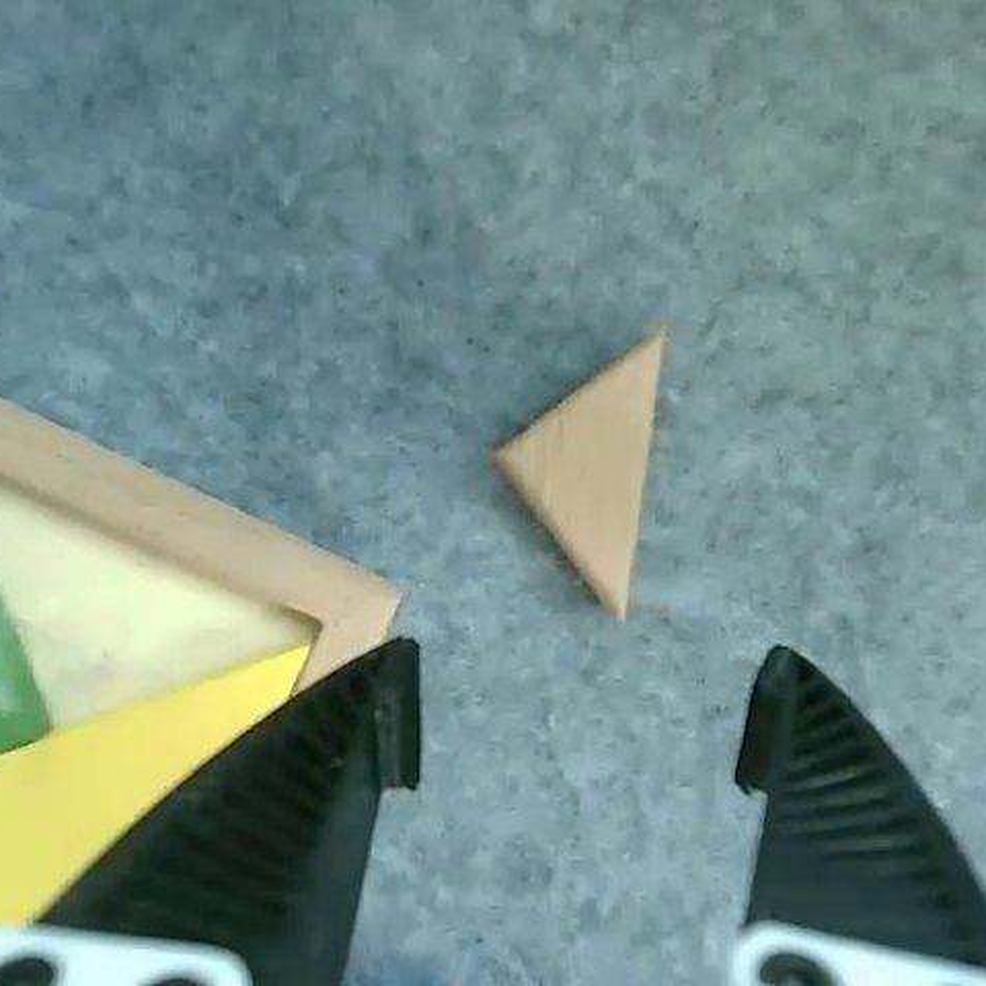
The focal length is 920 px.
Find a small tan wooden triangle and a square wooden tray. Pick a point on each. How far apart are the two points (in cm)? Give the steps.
Small tan wooden triangle: at (598, 471), depth ≈ 15.1 cm
Square wooden tray: at (111, 494), depth ≈ 14.6 cm
Difference across the image ≈ 7.7 cm
Depth difference = 15.1 - 14.6 = 0.5 cm
Distance = √(difference across the image² + depth difference²) = √(7.7² + 0.5²) = 7.7 cm
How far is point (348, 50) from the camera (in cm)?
15.4
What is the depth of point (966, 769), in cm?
16.3
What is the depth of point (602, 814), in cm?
15.9
